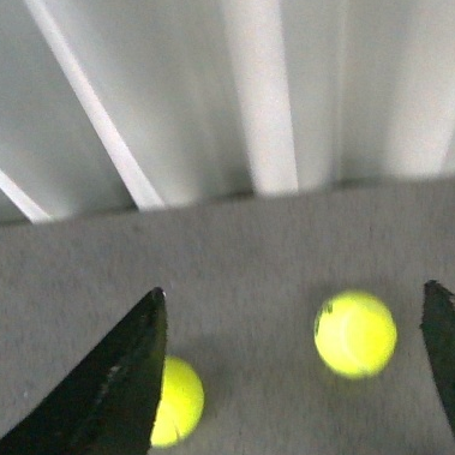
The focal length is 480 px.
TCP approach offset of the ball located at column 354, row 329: 0.23 m
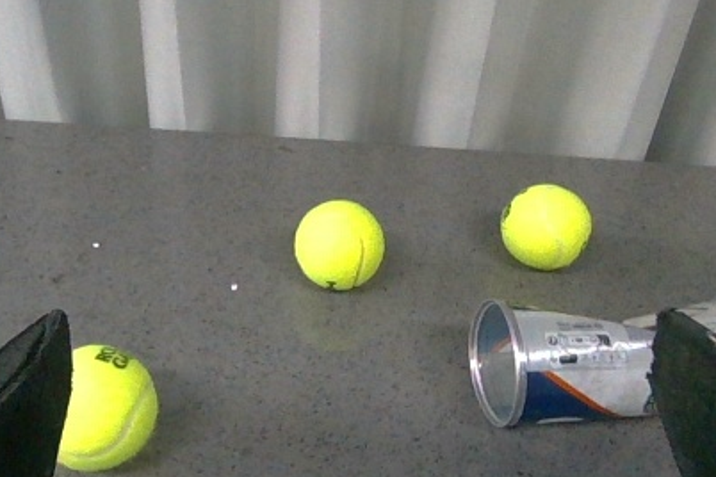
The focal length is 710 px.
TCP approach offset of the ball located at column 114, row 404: 0.19 m
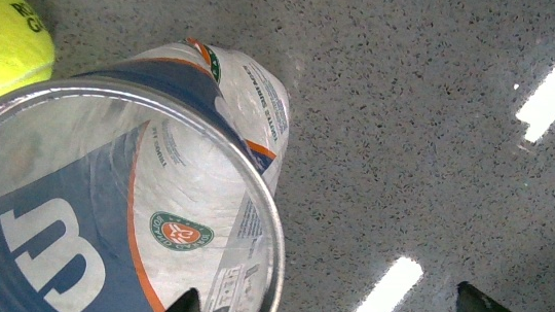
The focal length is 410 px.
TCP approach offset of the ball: 0.16 m
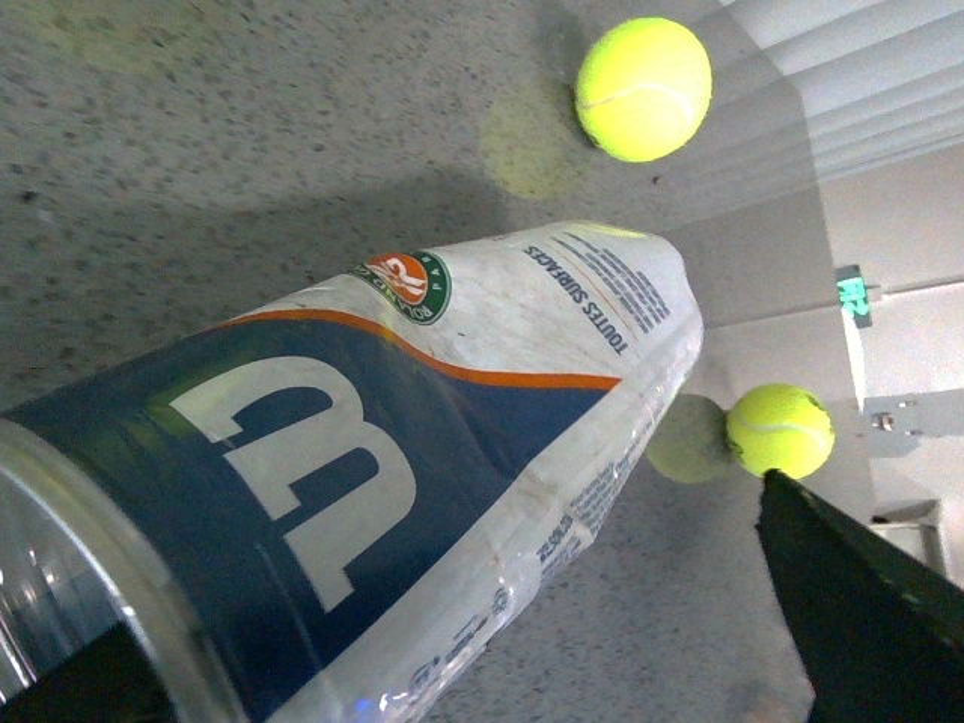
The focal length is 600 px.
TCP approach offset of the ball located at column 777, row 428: 0.24 m
